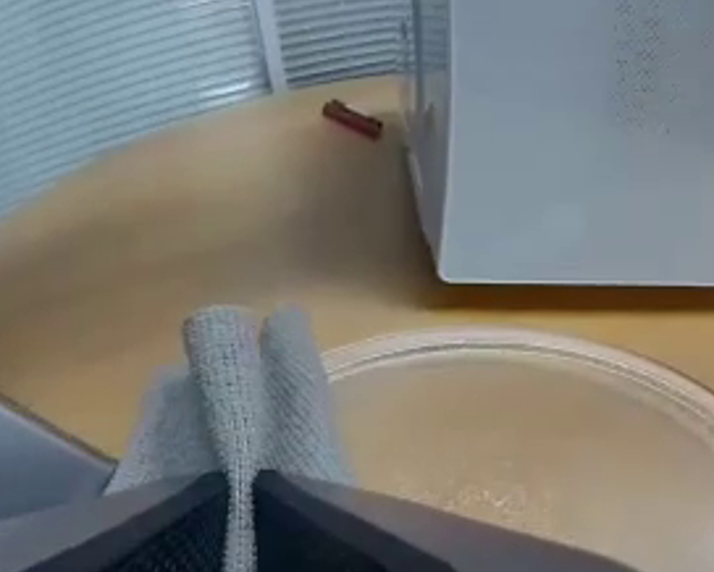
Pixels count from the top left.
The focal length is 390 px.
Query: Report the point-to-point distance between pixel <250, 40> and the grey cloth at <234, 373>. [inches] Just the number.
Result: 29.8
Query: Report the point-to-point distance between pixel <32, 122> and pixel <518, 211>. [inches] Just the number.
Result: 33.0
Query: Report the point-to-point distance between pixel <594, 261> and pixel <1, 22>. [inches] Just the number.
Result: 35.5
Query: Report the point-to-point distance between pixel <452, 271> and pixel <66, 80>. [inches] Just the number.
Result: 30.6
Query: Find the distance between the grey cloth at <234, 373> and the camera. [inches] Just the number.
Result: 4.3
